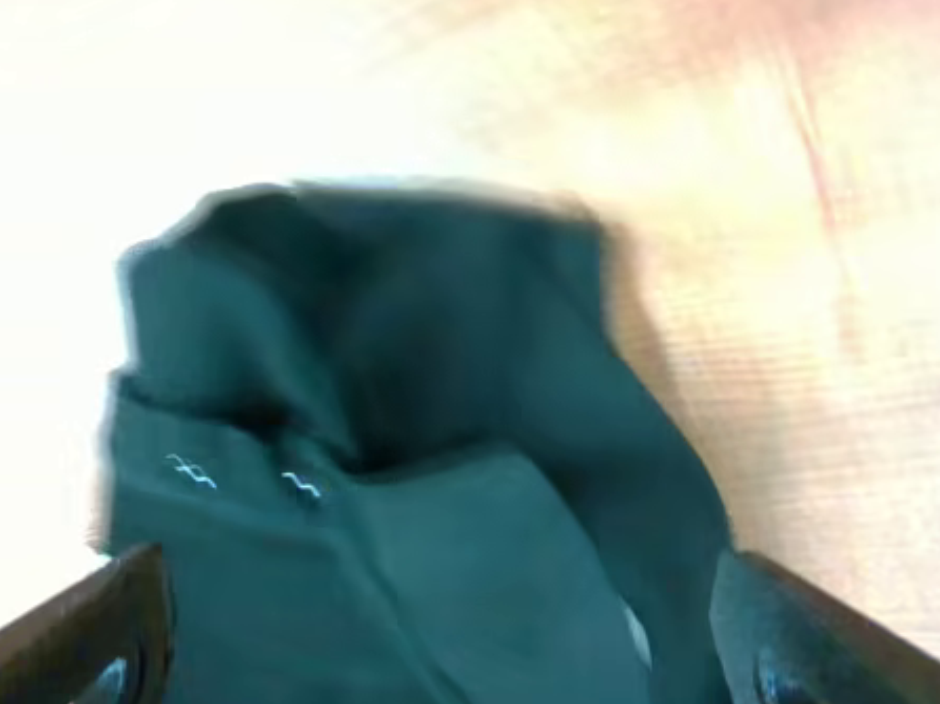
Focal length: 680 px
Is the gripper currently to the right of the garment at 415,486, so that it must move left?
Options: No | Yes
Yes
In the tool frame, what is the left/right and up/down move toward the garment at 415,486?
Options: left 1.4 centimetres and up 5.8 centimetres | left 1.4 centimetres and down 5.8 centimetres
left 1.4 centimetres and down 5.8 centimetres
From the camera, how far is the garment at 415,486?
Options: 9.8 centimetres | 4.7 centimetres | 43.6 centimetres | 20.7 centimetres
20.7 centimetres
